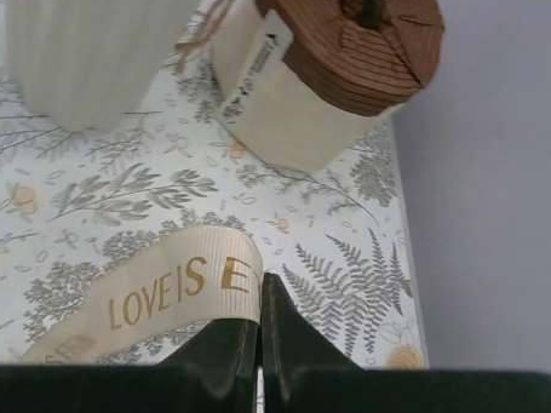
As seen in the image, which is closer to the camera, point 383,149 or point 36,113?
point 36,113

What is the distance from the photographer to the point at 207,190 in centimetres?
33.2

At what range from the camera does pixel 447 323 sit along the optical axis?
41.9cm

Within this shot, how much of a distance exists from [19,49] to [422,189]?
339mm

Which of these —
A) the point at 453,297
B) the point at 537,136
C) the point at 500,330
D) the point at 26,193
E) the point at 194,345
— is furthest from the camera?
the point at 453,297

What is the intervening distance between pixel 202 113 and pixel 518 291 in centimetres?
27.7

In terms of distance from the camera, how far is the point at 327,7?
26.5 centimetres

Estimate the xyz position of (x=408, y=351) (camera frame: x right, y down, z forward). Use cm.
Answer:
(11.1, 12.1, 39.3)

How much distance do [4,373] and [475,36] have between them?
1.420ft

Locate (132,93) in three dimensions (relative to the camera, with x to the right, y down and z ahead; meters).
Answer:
(-0.078, -0.061, 0.259)

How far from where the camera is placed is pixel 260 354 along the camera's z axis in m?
0.088

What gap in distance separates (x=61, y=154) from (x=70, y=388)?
0.936ft

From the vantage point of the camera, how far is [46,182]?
0.282 meters

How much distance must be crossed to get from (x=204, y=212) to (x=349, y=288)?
0.133 m

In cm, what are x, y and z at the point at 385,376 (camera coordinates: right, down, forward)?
(0.8, 1.2, 3.4)

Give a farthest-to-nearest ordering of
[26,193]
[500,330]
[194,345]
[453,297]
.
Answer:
[453,297], [500,330], [26,193], [194,345]

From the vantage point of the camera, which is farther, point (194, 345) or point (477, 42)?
point (477, 42)

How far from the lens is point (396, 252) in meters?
0.407

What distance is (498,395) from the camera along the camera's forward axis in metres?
0.033

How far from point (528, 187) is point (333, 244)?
0.500 ft

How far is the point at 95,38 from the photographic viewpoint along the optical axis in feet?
0.638

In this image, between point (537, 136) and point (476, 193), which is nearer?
point (537, 136)

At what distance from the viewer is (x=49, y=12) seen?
7.46 inches
